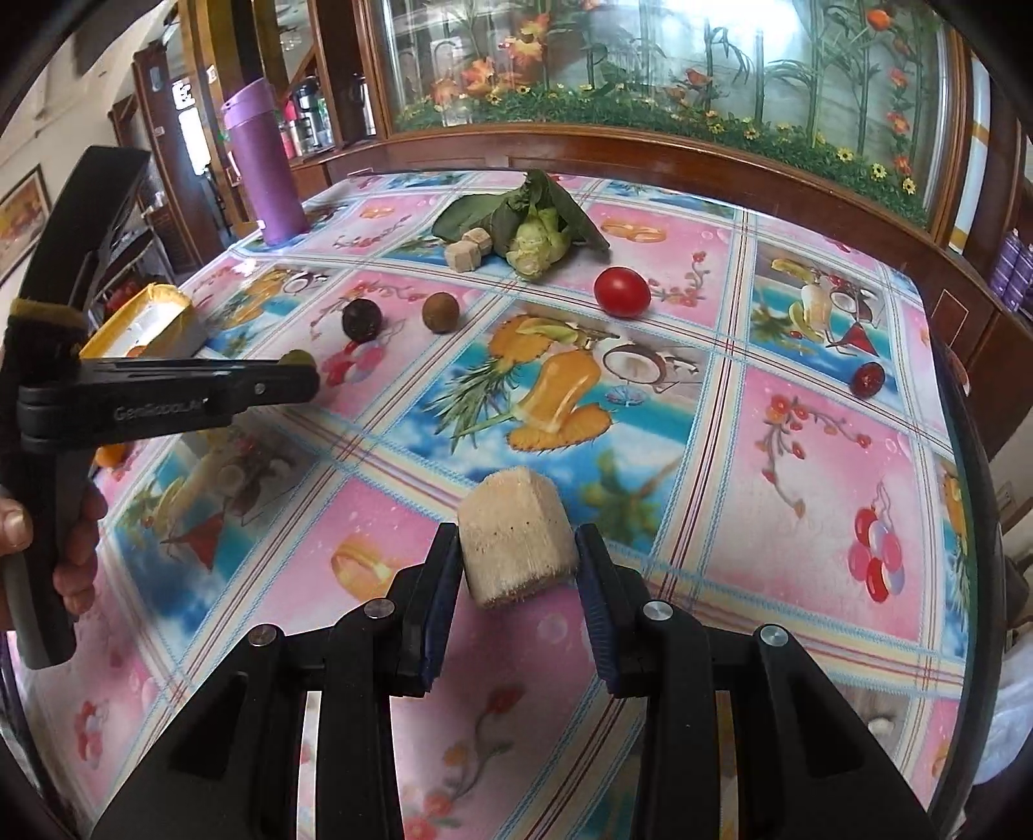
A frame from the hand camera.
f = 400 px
> To get the beige cut chunk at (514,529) onto the tall purple plastic flask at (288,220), is the required image direction down or up?
A: up
B: down
A: up
> I need to know whether the beige cut chunk is too wide for fingers that open to 60 millimetres. Is it?
A: No
B: Yes
A: No
> The beige cut chunk is staying where it is; to get the tall purple plastic flask there, must it go farther from the camera or closer to it?
A: closer
B: farther
A: closer
